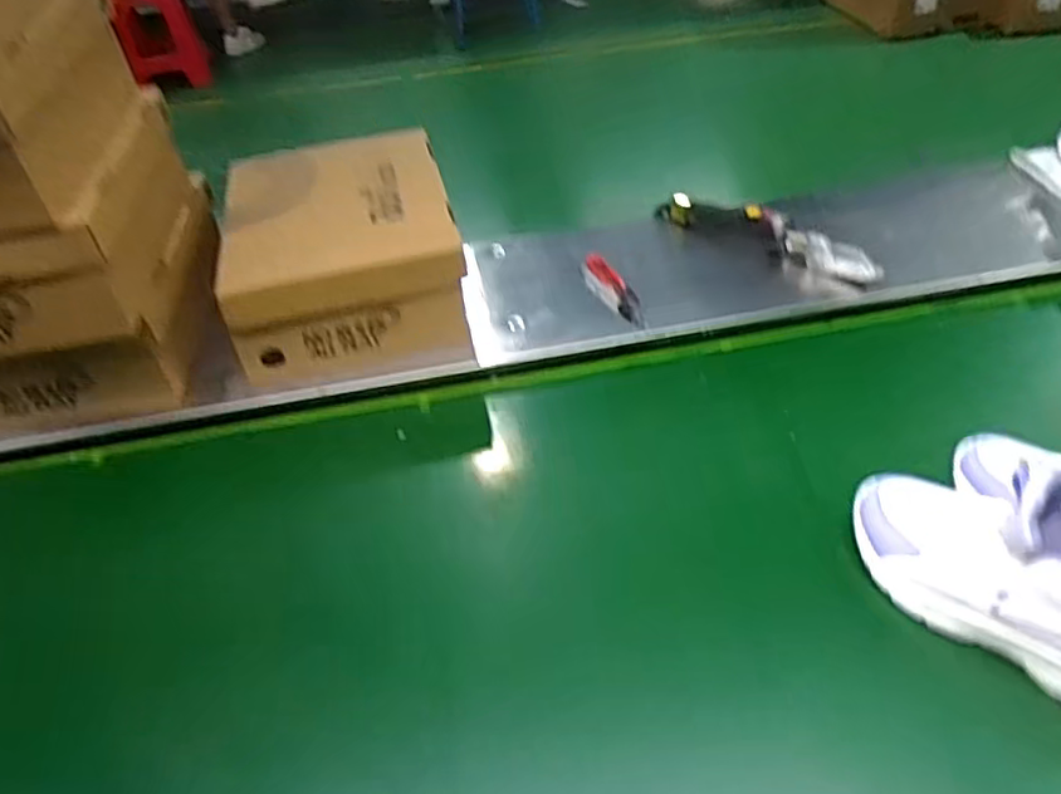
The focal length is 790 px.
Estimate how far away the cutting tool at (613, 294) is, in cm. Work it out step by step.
Edge pixels: (582, 261), (644, 325)
Physical span across the view: about 10.1 cm
Apparent span = sqrt((644 - 582)^2 + (325 - 261)^2) = 89 px
Depth = focal length * physical span / apparent span = 790 * 10.1 / 89 = 89.7 cm
